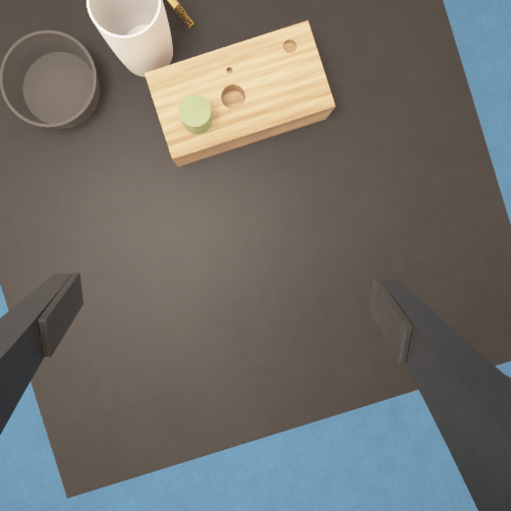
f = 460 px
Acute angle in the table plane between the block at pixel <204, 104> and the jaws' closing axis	19°
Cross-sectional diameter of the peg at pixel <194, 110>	27 mm
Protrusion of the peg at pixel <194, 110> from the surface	30 mm
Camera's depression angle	86°
